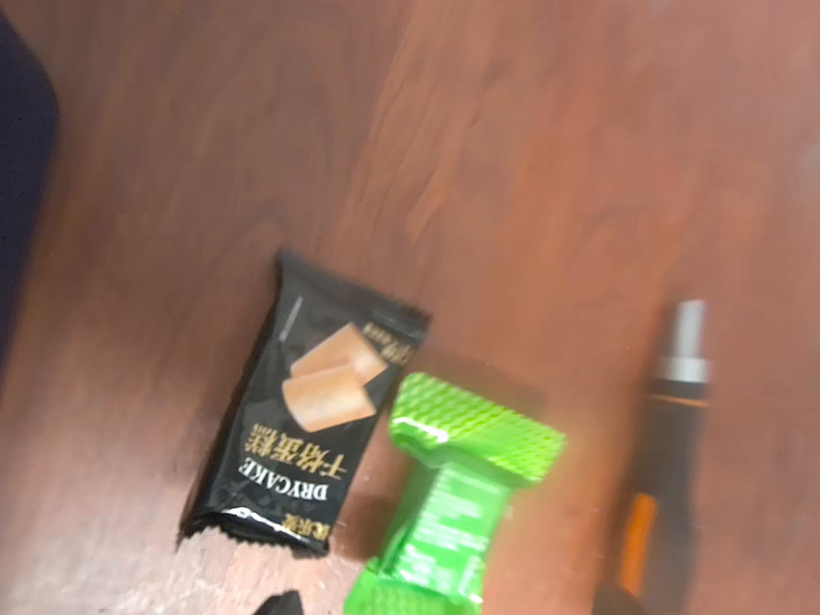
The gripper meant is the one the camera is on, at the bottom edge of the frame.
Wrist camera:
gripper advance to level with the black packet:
5.3 centimetres
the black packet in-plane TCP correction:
Left 4.2 centimetres / up 1.3 centimetres
